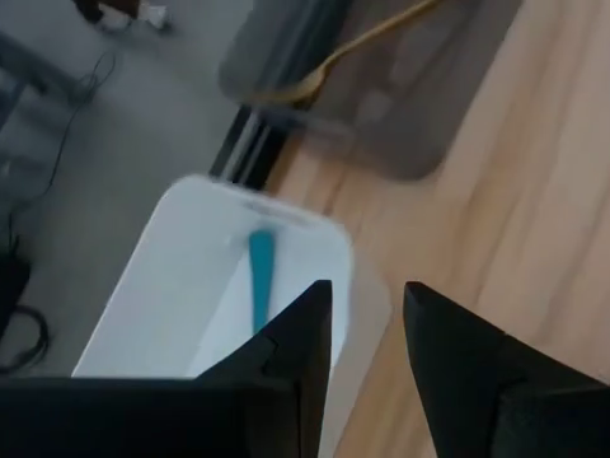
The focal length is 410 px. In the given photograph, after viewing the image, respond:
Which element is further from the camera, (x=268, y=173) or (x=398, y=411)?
(x=268, y=173)

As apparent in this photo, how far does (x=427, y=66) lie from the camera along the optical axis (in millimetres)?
284

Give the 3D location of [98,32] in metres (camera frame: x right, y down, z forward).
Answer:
(-1.224, -1.169, 2.541)

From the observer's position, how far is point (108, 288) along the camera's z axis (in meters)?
1.71

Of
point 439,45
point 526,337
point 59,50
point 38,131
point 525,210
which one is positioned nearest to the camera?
point 526,337

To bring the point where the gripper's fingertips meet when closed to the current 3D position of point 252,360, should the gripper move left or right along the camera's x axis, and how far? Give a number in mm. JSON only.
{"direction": "left", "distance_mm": 27}

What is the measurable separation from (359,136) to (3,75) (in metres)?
2.91

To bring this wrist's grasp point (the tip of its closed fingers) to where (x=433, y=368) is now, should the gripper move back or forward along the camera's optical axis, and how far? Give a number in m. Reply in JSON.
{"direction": "back", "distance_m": 0.027}

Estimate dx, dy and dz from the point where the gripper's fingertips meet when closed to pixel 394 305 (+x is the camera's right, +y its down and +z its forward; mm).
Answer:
(35, 26, 134)

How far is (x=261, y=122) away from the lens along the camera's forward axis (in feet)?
1.06

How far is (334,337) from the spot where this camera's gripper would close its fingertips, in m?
0.08

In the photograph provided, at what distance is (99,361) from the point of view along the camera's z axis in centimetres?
24.5

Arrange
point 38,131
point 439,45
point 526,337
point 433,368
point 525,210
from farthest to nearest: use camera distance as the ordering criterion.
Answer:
point 38,131, point 439,45, point 525,210, point 526,337, point 433,368

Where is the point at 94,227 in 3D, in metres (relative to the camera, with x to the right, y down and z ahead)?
(-0.929, -0.008, 1.895)

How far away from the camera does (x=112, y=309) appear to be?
243 mm

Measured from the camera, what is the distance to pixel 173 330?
0.917 feet

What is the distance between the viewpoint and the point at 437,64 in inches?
11.01

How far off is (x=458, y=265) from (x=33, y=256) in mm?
2296

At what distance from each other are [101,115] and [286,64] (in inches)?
86.77

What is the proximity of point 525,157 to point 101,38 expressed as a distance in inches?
111.29

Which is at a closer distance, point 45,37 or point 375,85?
point 375,85

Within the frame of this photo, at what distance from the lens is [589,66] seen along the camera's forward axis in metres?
0.23

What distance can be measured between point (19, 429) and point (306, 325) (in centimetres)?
4.8

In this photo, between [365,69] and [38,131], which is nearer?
[365,69]

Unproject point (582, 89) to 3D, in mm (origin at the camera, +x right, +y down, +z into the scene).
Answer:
(162, -81, 226)

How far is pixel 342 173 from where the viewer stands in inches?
11.53

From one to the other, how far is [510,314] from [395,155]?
0.350ft
